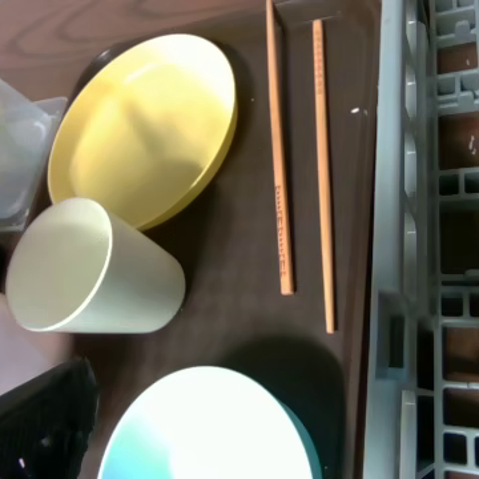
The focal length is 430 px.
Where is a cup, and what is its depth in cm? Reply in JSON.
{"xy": [65, 284], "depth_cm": 25.2}
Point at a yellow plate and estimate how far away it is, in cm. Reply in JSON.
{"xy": [148, 125], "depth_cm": 36.9}
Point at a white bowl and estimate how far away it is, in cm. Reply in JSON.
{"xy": [206, 427], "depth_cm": 24.0}
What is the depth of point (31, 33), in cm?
51.6
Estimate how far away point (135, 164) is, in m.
0.359
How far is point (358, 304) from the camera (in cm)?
24.7
